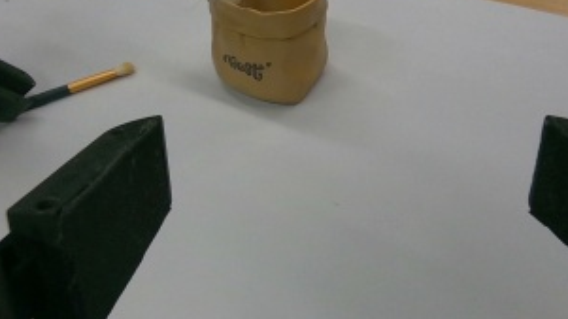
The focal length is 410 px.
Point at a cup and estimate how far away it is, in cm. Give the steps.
Position in the image: (270, 33)
Opposite edges: (212, 23), (325, 23)
Apparent size = 325 − 212 = 113 px
Real size ≈ 7.4 cm
Distance = focal length × real size ÷ apparent size = 410 × 7.4 ÷ 113 = 26.8 cm
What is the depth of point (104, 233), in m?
0.068
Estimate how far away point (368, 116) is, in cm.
28.4
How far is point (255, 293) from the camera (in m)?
0.200
